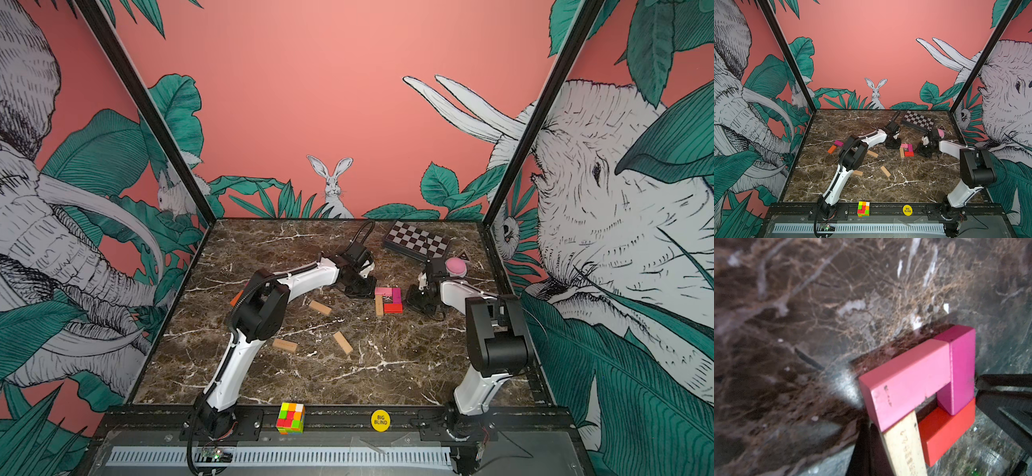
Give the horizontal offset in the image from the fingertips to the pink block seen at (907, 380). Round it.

right 1 inch

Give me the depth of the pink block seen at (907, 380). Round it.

3 inches

